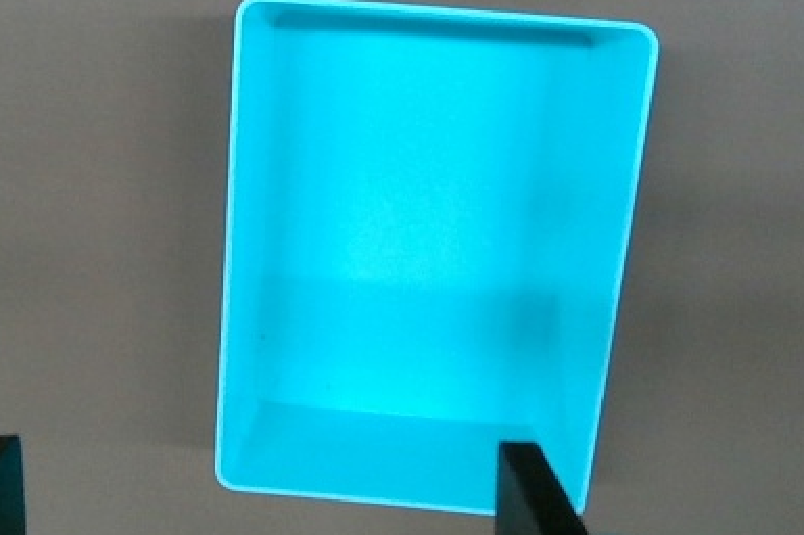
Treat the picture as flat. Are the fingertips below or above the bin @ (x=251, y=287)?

below

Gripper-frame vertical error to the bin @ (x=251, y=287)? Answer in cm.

6.6 cm down

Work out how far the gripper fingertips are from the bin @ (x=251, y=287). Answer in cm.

approximately 38.1 cm

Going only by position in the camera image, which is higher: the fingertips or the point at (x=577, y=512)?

the fingertips

